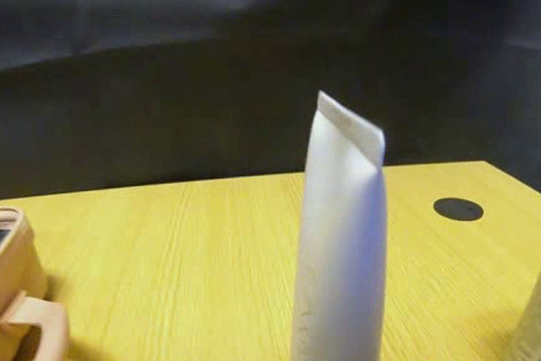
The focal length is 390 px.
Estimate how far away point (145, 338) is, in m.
0.22
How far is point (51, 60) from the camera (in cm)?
32.1
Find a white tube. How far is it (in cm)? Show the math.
Pixel: (336, 326)
Endpoints: (297, 273), (385, 279)
Apparent size = sqrt((385 - 297)^2 + (279 - 273)^2) = 88 px
True size ≈ 2.6 cm
Distance = focal length * true size / apparent size = 390 * 2.6 / 88 = 11.5 cm
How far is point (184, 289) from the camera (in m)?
0.27
